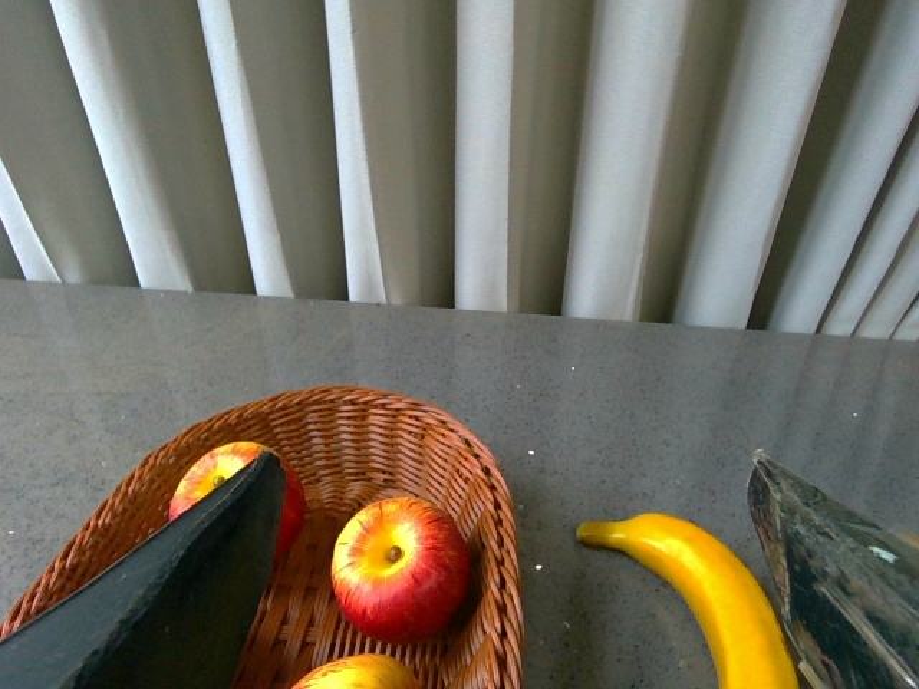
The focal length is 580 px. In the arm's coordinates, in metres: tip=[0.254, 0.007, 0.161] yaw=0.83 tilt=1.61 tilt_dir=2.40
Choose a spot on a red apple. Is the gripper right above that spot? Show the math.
Red apple: at (368, 663)
Going straight down, the gripper lands: below the picture
Gap right in the picture ≈ -0.040 m
Gap up in the picture ≈ 0.066 m
Picture right, in the arm's axes = (cos(yaw), sin(yaw)) = (cos(0.83), sin(0.83)) = (0.675, 0.738)
Picture up, in the arm's axes = (-sin(yaw), cos(yaw)) = (-0.738, 0.675)
Move = gap right · picture right + gap up · picture up = -0.040 · (0.675, 0.738) + 0.066 · (-0.738, 0.675) = (-0.076, 0.015) m
New position = tip + move = (0.254, 0.007) + (-0.076, 0.015) = (0.178, 0.022) m
Distance to move = √((-0.076)² + 0.015²) = 0.077 m
Lined up (within 0.02 m)? 0.077 ≥ 0.02, so no
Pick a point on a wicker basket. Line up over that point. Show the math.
Wicker basket: at (362, 445)
Going straight down, the gripper lands: below the picture
Gap right in the picture ≈ -0.071 m
Gap up in the picture ≈ 0.252 m
Picture right, in the arm's axes = (cos(yaw), sin(yaw)) = (cos(0.83), sin(0.83)) = (0.675, 0.738)
Picture up, in the arm's axes = (-sin(yaw), cos(yaw)) = (-0.738, 0.675)
Move = gap right · picture right + gap up · picture up = -0.071 · (0.675, 0.738) + 0.252 · (-0.738, 0.675) = (-0.234, 0.118) m
New position = tip + move = (0.254, 0.007) + (-0.234, 0.118) = (0.020, 0.125) m
Distance to move = √((-0.234)² + 0.118²) = 0.262 m
Lined up before the move (within 0.02 m)? 0.262 ≥ 0.02, so no
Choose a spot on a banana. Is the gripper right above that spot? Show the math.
Banana: at (728, 603)
Going straight down, the gripper lands: below the picture
Gap right in the picture ≈ 0.143 m
Gap up in the picture ≈ 0.127 m
Picture right, in the arm's axes = (cos(yaw), sin(yaw)) = (cos(0.83), sin(0.83)) = (0.675, 0.738)
Picture up, in the arm's axes = (-sin(yaw), cos(yaw)) = (-0.738, 0.675)
Move = gap right · picture right + gap up · picture up = 0.143 · (0.675, 0.738) + 0.127 · (-0.738, 0.675) = (0.003, 0.191) m
New position = tip + move = (0.254, 0.007) + (0.003, 0.191) = (0.257, 0.198) m
Distance to move = √(0.003² + 0.191²) = 0.191 m
Lined up (within 0.02 m)? 0.191 ≥ 0.02, so no
